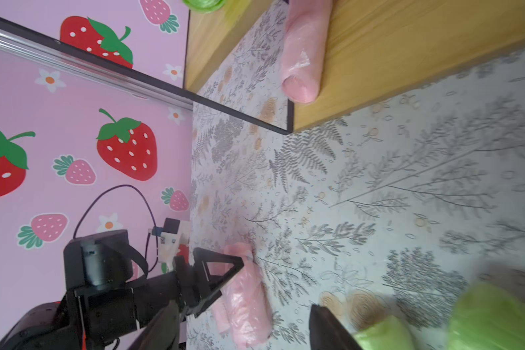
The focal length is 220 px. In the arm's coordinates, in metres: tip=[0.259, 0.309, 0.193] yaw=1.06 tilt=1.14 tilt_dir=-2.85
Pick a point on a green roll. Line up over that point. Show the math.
Green roll: pixel (505, 344)
Going straight down, the gripper lands at: (425, 287)
Offset right in the picture ≈ 0.049 m
Offset up in the picture ≈ -0.018 m
Picture right, in the arm's axes = (cos(yaw), sin(yaw)) = (cos(1.06), sin(1.06)) = (0.489, 0.872)
Picture up, in the arm's axes = (-sin(yaw), cos(yaw)) = (-0.872, 0.489)
Move = offset right × picture right + offset up × picture up = 0.049 × (0.489, 0.872) + (-0.018) × (-0.872, 0.489) = (0.040, 0.034) m
Goal = tip + move = (0.259, 0.309) + (0.040, 0.034) = (0.299, 0.343) m
Distance to move = √(0.040² + 0.034²) = 0.052 m
Lined up to begin with (within 0.02 m)? 0.052 ≥ 0.02, so no
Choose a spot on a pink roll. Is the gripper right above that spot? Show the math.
Pink roll: pixel (308, 43)
Going straight down, the gripper lands at: (425, 287)
Offset right in the picture ≈ -0.054 m
Offset up in the picture ≈ 0.245 m
Picture right, in the arm's axes = (cos(yaw), sin(yaw)) = (cos(1.06), sin(1.06)) = (0.489, 0.872)
Picture up, in the arm's axes = (-sin(yaw), cos(yaw)) = (-0.872, 0.489)
Move = offset right × picture right + offset up × picture up = -0.054 × (0.489, 0.872) + 0.245 × (-0.872, 0.489) = (-0.240, 0.073) m
Goal = tip + move = (0.259, 0.309) + (-0.240, 0.073) = (0.019, 0.382) m
Distance to move = √((-0.240)² + 0.073²) = 0.251 m
Lined up (within 0.02 m)? 0.251 ≥ 0.02, so no
